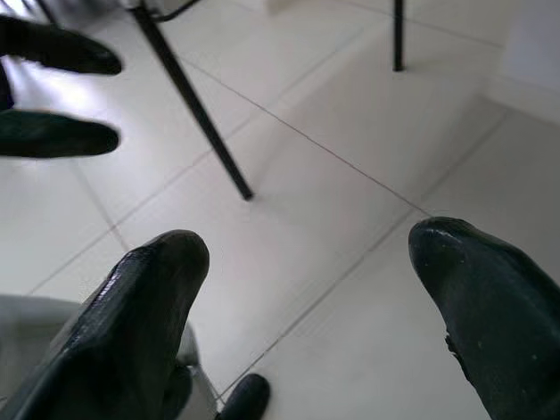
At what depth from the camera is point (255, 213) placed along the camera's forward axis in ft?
2.98

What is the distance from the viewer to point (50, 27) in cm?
22.8

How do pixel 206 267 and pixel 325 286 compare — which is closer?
pixel 206 267

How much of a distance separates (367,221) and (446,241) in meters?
0.77

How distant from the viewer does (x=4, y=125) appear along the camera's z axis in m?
0.19

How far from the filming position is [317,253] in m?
0.81

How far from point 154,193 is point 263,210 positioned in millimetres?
347

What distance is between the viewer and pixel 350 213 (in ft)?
2.80

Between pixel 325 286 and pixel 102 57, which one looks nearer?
pixel 102 57

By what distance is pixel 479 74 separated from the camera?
971mm

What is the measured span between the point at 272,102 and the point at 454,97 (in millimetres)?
528

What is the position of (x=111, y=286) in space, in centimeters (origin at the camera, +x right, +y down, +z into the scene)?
(-3.1, 1.4, 6.7)

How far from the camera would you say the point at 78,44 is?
9.32 inches

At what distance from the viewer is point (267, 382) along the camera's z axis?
68.5cm

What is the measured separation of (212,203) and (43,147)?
30.02 inches

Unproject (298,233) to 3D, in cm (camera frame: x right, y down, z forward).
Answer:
(4.3, 5.4, 85.0)

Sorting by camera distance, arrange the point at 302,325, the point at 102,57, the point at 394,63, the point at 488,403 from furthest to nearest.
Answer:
the point at 394,63 > the point at 302,325 > the point at 102,57 > the point at 488,403

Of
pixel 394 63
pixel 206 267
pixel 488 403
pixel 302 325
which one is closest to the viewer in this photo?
pixel 488 403

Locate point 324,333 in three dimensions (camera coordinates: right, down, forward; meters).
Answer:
(0.087, 0.242, 0.710)

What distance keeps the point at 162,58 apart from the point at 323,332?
581 millimetres

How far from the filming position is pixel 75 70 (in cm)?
24.9

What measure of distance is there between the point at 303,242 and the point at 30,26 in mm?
673
